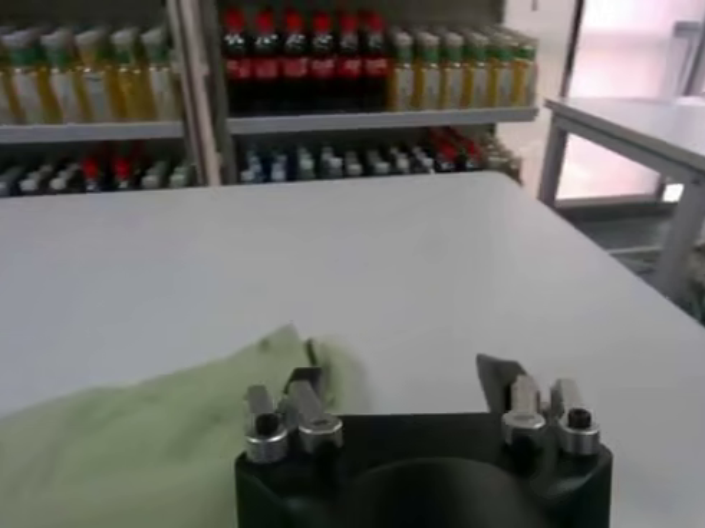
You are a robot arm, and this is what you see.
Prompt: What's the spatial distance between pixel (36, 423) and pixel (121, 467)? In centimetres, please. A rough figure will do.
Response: 8 cm

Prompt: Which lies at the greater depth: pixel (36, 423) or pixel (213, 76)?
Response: pixel (213, 76)

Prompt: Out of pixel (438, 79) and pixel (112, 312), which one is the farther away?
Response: pixel (438, 79)

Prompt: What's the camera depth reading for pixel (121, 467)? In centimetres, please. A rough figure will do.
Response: 26 cm

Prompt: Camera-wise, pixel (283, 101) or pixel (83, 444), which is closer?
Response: pixel (83, 444)

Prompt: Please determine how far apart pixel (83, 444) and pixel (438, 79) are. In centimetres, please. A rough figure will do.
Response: 123 cm

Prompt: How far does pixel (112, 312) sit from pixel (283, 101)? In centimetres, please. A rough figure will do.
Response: 100 cm

